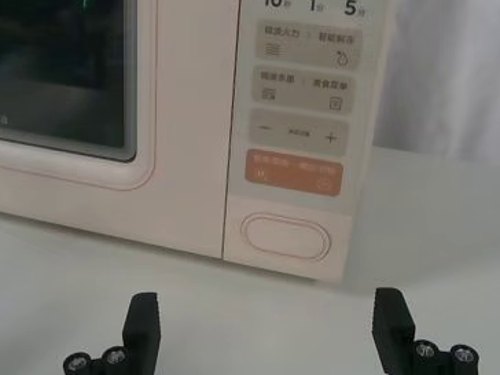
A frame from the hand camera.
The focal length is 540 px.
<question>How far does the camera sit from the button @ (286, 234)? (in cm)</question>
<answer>Approximately 34.5 cm.</answer>
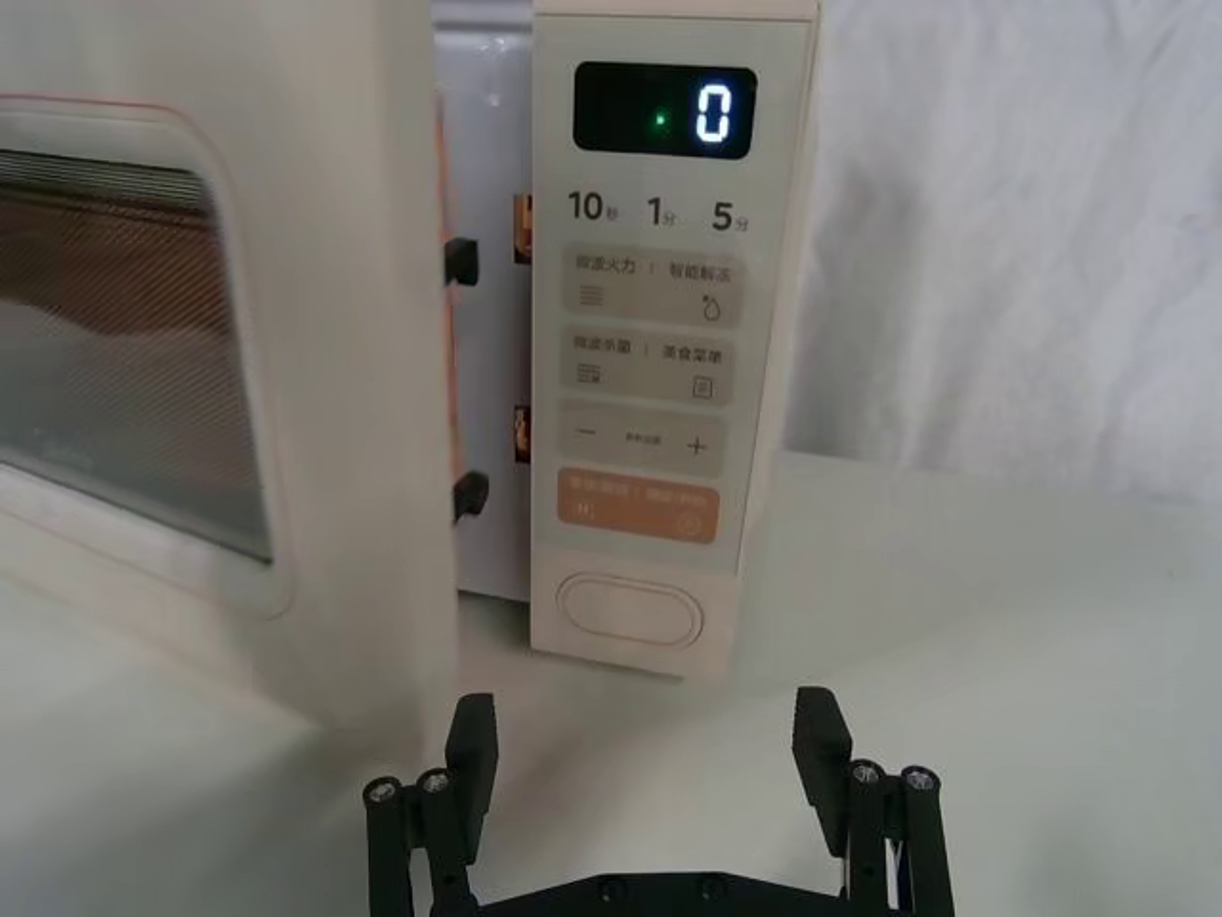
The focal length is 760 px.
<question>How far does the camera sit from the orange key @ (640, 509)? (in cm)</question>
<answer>Approximately 27.1 cm.</answer>
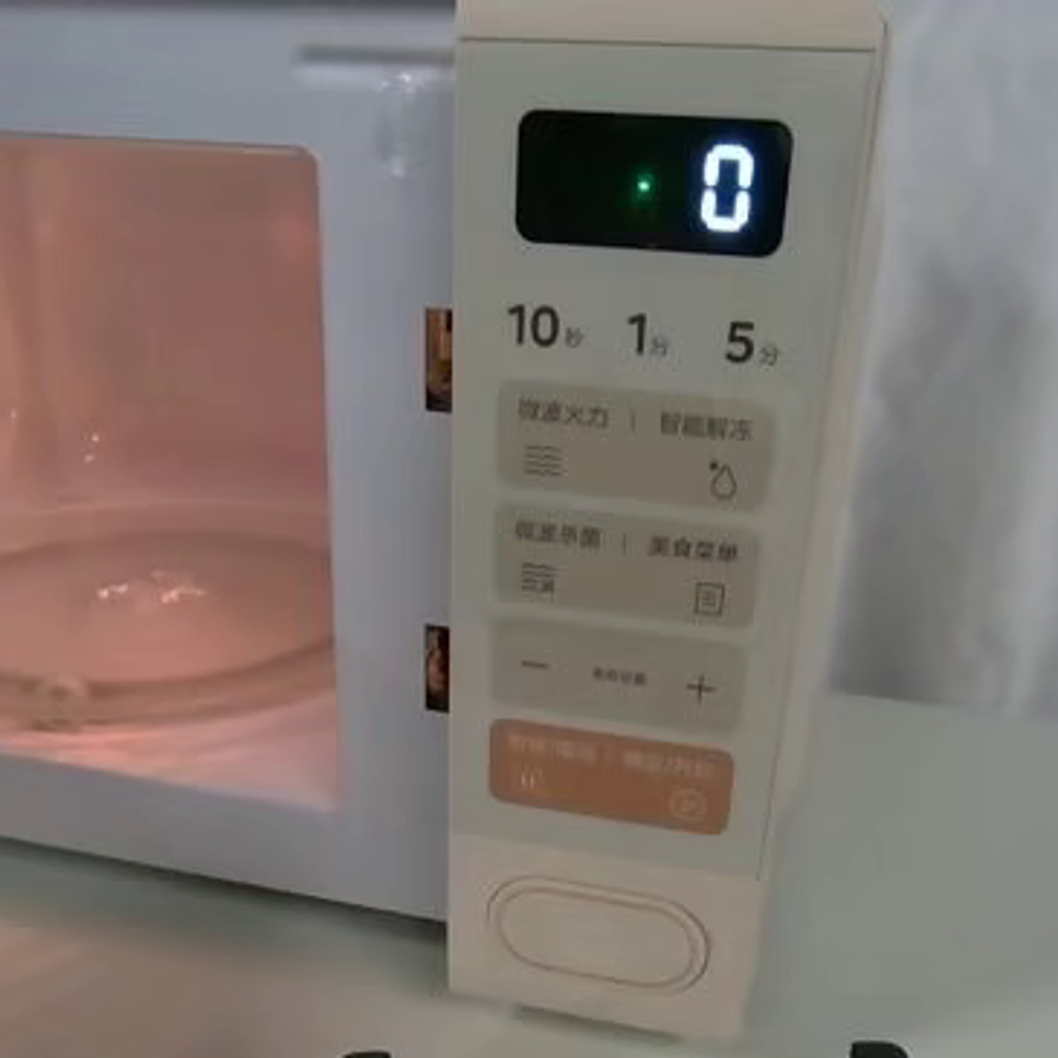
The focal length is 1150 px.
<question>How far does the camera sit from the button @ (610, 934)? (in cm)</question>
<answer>Approximately 29.2 cm.</answer>
